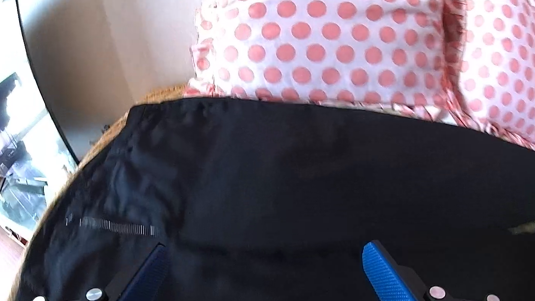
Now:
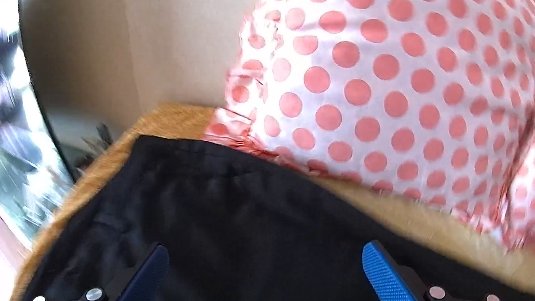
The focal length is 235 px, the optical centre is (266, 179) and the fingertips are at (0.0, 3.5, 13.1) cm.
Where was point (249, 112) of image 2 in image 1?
[211, 75]
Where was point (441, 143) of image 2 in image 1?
[353, 50]
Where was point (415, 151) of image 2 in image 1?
[336, 62]
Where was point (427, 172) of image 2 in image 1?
[349, 76]
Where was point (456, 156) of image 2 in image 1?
[372, 58]
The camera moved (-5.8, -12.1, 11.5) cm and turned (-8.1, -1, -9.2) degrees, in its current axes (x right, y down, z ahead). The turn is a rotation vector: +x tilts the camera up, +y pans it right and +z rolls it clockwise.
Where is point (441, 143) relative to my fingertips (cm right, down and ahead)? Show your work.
In image 1: (353, 50)
Lens distortion: too large to triangulate
Depth: about 22.0 cm
Right of the camera: about 20.6 cm
Down from the camera: about -4.2 cm
Offset = (right, down, depth) - fingertips = (20.6, -4.2, 22.0) - (0.0, 3.5, 13.1) = (20.6, -7.7, 8.9) cm
Between the fingers? no
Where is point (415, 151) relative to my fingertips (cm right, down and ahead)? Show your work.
In image 1: (336, 62)
Lens distortion: too large to triangulate
Depth: about 23.4 cm
Right of the camera: about 17.3 cm
Down from the camera: about -3.2 cm
Offset = (right, down, depth) - fingertips = (17.3, -3.2, 23.4) - (0.0, 3.5, 13.1) = (17.3, -6.7, 10.3) cm
Between the fingers? no
